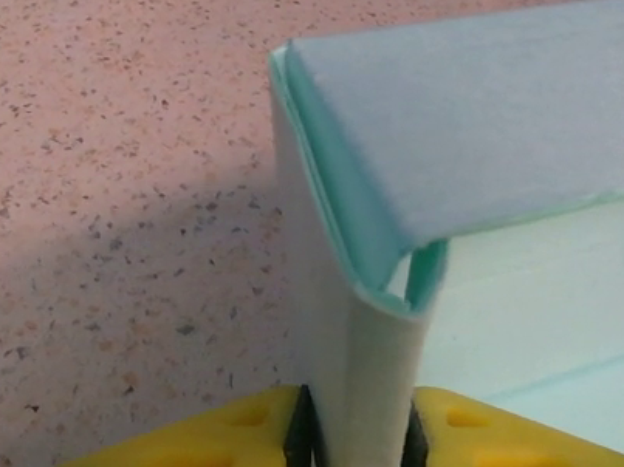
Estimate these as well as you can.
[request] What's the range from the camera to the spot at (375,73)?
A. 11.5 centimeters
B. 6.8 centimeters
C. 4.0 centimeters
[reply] B. 6.8 centimeters
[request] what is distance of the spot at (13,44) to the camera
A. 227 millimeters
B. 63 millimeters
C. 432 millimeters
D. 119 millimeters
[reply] A. 227 millimeters
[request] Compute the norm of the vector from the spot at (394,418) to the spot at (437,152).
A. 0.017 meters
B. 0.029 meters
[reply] B. 0.029 meters
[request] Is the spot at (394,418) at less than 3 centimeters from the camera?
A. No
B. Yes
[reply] A. No
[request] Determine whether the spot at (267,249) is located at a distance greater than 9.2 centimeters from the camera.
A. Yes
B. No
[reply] A. Yes
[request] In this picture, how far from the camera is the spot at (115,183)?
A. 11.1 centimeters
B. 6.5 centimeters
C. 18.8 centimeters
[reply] C. 18.8 centimeters
